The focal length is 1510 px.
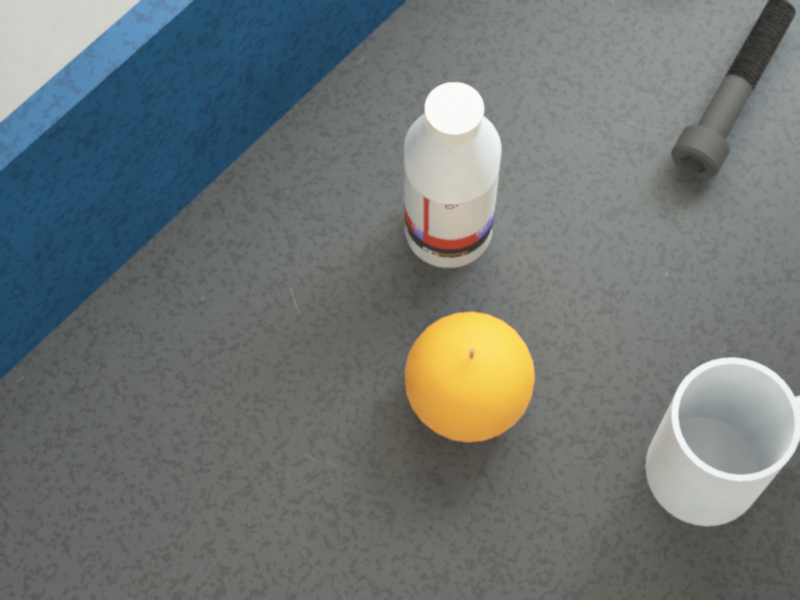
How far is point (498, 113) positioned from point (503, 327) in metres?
0.173

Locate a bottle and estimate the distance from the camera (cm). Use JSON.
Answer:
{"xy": [451, 178], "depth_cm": 80.4}

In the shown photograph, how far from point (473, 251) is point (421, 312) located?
47 mm

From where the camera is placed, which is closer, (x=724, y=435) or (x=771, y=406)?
(x=771, y=406)

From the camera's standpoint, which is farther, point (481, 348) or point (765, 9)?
point (765, 9)

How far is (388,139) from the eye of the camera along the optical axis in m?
0.937

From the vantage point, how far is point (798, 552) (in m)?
0.838

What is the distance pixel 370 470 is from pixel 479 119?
0.702 feet

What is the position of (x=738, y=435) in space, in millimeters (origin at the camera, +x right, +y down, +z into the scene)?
(192, 77, 859)

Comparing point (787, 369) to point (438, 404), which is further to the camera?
point (787, 369)

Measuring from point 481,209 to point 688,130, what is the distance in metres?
0.152

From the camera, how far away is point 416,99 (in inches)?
37.31

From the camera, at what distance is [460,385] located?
2.655 ft

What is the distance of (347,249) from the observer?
2.984ft

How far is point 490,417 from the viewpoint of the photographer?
32.12 inches

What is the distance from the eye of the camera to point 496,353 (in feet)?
2.674

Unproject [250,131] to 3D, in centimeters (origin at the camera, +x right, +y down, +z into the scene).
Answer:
(-9.1, -10.3, 92.2)

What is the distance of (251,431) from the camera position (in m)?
0.867
